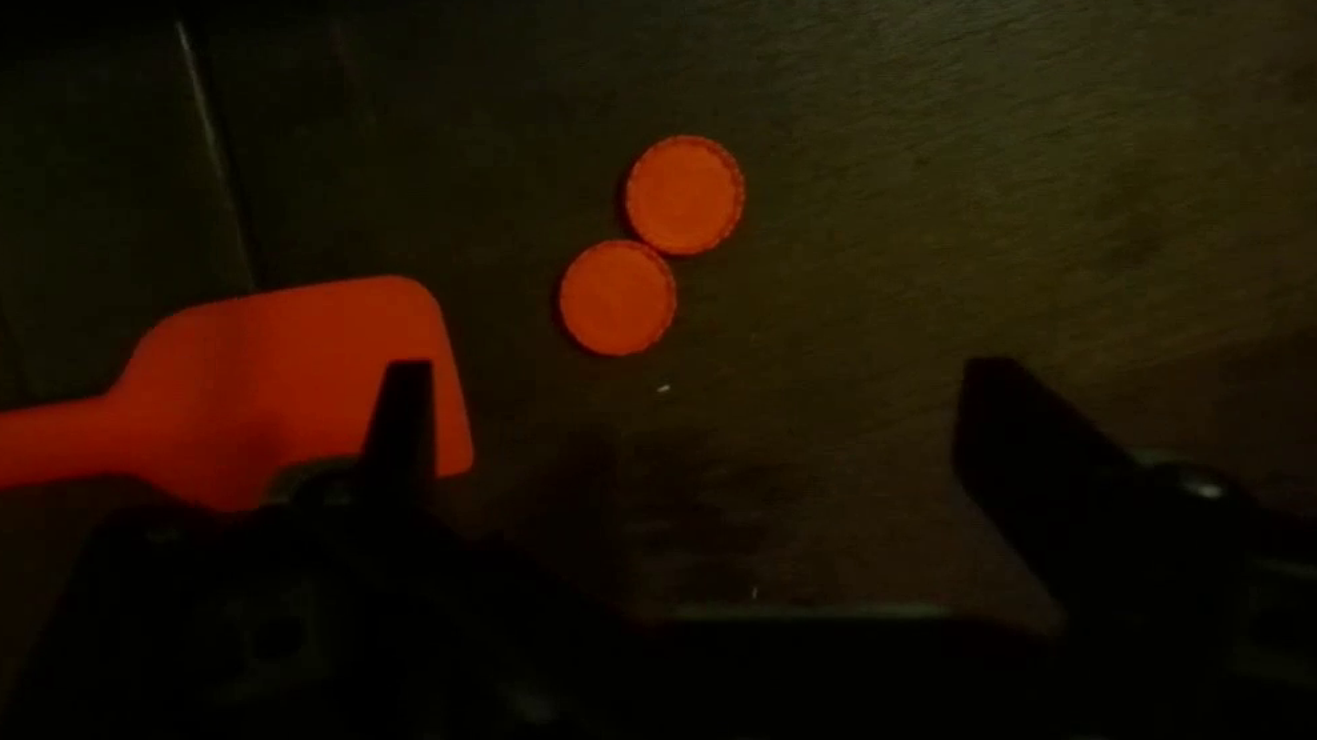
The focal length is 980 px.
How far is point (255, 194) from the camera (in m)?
0.261
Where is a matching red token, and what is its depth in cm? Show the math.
Position in the image: (685, 194)
Edges: (646, 244), (723, 148)
Size in pixels = √((723 − 646)² + (244 − 148)²) = 123 px
Real size ≈ 3.3 cm
Distance from the camera = focal length × real size / size in pixels = 980 × 3.3 / 123 = 26.3 cm
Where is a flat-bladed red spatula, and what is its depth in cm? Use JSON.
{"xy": [287, 382], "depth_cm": 26.5}
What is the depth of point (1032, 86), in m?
0.263
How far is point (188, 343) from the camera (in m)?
0.263
